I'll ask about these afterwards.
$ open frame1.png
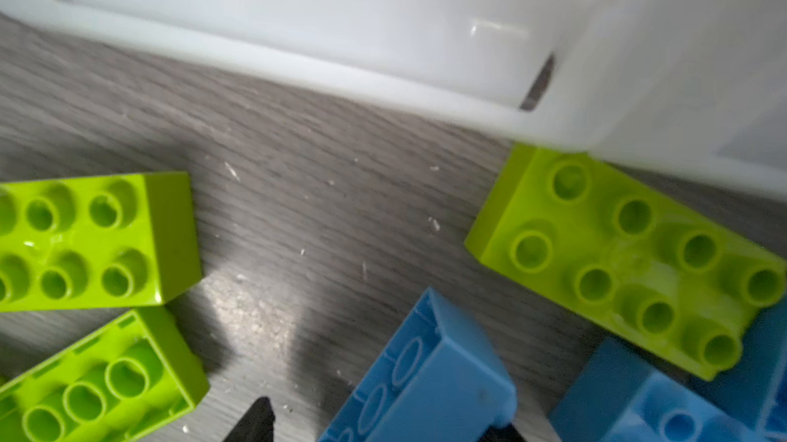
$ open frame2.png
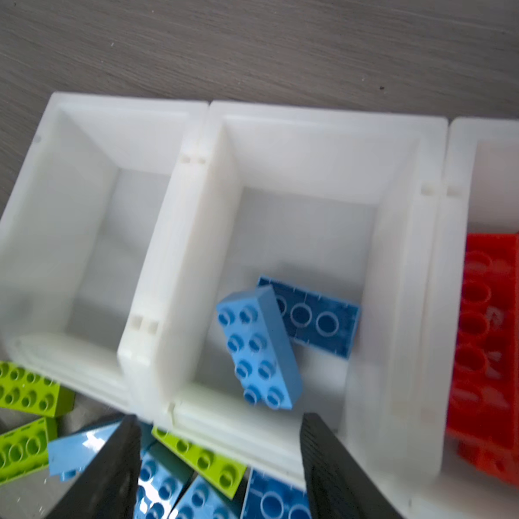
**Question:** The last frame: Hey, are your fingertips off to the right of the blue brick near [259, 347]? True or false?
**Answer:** False

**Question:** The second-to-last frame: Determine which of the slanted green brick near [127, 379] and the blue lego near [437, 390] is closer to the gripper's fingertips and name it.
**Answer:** The blue lego

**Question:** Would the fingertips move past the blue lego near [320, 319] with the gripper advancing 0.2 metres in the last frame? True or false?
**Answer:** True

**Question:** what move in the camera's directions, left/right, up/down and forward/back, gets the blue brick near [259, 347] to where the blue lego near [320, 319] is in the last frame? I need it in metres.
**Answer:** 0.040 metres to the right / 0.010 metres up / 0.022 metres forward

